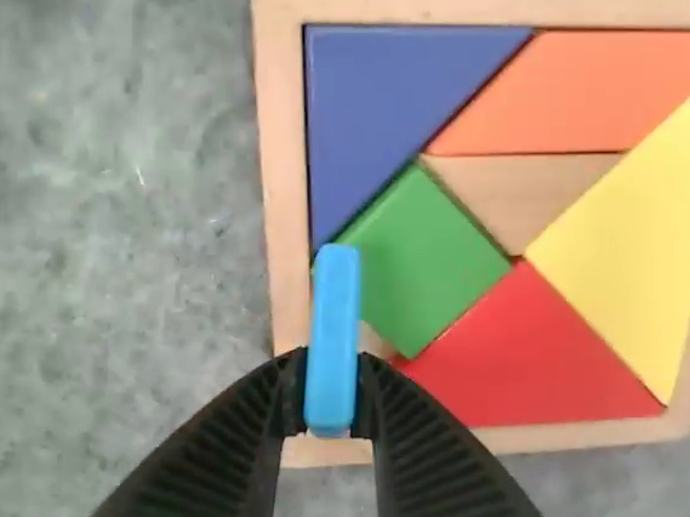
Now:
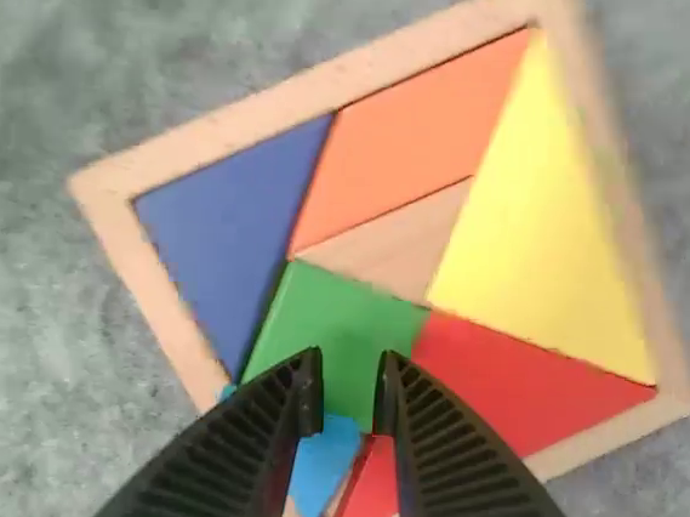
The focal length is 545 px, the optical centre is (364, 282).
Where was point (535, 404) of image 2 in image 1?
[564, 384]
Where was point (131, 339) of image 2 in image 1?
[223, 170]
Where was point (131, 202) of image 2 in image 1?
[302, 27]
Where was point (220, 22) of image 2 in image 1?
out of view
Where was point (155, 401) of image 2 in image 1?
[217, 241]
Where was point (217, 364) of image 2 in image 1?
[305, 229]
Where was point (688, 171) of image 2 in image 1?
out of view
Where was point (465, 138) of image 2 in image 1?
[631, 115]
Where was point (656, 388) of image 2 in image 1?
[665, 409]
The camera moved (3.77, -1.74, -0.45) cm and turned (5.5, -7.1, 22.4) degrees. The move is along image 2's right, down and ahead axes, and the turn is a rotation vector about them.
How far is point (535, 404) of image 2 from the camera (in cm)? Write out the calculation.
Same point in image 1: (564, 384)
Lens distortion: small
Without the rotation = (564, 384) rotated by (-5.5, 7.1, -22.4) degrees = (684, 341)
Shift in x = 684 - 535 = 149 px
Pixels from centre = 684 - 364 = 320 px
Depth = (focal length * move right - pixels from centre * move ahead) / shift = (545 * 3.77 - 320 * (-0.45)) / 149 = (2054.65 - (-144)) / 149 = 2198.65 / 149 = 14.8 cm
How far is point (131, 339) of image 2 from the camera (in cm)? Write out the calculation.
Same point in image 1: (223, 170)
Lens distortion: small
Without the rotation = (223, 170) rotated by (-5.5, 7.1, -22.4) degrees = (272, 271)
Shift in x = 272 - 131 = 141 px
Pixels from centre = 272 - 364 = -92 px
Depth = (focal length * move right - pixels from centre * move ahead) / shift = (545 * 3.77 - (-92) * (-0.45)) / 141 = (2054.65 - 41.4) / 141 = 2013.25 / 141 = 14.3 cm
